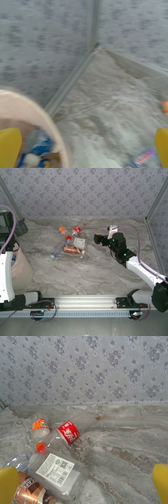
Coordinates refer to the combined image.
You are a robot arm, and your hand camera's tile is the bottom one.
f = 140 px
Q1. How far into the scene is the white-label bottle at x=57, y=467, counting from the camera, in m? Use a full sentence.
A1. The white-label bottle at x=57, y=467 is at a depth of 0.332 m.

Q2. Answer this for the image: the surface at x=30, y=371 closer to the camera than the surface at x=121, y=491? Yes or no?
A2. no

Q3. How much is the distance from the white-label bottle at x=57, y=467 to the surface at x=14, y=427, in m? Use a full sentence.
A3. The direct distance between the white-label bottle at x=57, y=467 and the surface at x=14, y=427 works out to 0.358 m.

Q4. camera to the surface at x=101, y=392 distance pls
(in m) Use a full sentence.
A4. The camera sees the surface at x=101, y=392 at a depth of 0.534 m.

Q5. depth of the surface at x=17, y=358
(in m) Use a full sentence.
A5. Along the camera's viewing axis, the surface at x=17, y=358 is 0.540 m out.

